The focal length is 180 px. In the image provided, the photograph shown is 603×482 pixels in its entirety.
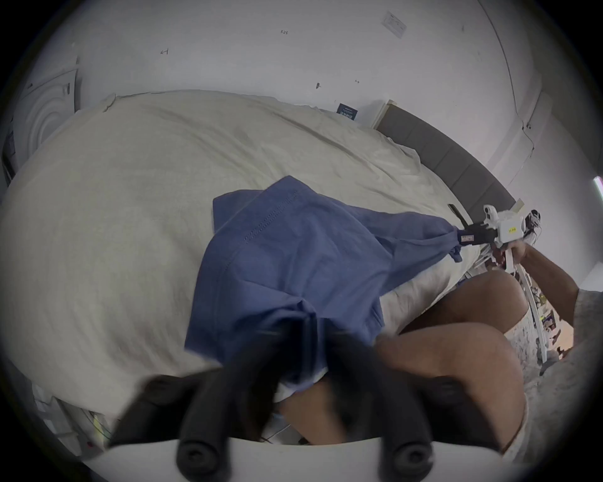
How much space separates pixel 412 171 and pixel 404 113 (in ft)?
2.201

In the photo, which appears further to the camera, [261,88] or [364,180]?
[261,88]

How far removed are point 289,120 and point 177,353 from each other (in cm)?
63.4

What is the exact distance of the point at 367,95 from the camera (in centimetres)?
100.9

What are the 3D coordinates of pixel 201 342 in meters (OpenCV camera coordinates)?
(-0.074, 0.075, 0.106)

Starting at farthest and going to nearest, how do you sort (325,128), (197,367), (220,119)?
(325,128) → (220,119) → (197,367)

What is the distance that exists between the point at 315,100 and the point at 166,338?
1.375 m

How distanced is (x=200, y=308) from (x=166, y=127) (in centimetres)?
39.3

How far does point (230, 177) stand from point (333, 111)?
125.9 centimetres

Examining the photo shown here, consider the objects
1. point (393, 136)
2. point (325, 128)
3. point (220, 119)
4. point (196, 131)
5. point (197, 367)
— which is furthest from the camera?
point (393, 136)

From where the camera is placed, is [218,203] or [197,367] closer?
[197,367]

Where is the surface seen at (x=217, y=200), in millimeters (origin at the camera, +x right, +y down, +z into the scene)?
(-101, -49, 196)

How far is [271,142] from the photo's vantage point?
0.341 m

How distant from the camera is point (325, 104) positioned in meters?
1.017

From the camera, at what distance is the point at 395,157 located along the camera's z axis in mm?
748

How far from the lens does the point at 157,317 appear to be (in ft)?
0.349

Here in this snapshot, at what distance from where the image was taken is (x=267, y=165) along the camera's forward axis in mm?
277

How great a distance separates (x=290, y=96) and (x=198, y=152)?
40.57 inches

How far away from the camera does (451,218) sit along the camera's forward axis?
1.835ft

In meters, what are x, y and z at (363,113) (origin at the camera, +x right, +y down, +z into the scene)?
(0.491, -1.028, 1.143)

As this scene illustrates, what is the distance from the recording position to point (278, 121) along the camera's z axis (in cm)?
46.7

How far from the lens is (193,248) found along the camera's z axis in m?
0.154

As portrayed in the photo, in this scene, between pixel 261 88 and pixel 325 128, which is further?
pixel 261 88
